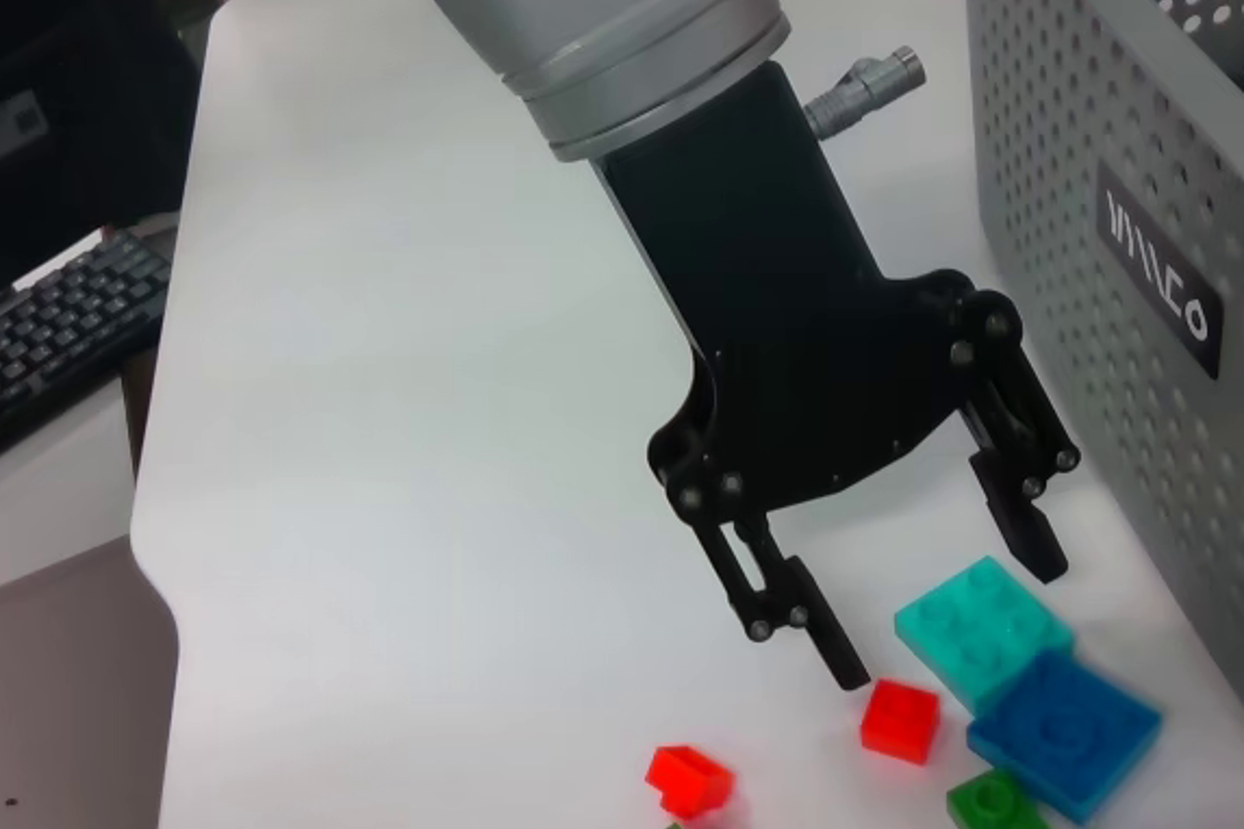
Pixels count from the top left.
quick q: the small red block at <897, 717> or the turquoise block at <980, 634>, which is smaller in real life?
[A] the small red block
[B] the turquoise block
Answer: A
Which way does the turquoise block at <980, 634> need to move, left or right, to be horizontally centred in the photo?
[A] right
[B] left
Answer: B
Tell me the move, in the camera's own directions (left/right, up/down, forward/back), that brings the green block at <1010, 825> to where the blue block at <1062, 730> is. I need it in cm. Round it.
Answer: Right by 2 cm, up by 2 cm and forward by 1 cm
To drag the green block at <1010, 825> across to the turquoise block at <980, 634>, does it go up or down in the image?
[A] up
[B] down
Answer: A
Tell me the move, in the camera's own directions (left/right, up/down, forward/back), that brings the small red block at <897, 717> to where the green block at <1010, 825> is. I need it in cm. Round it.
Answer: Right by 2 cm, down by 2 cm and back by 3 cm
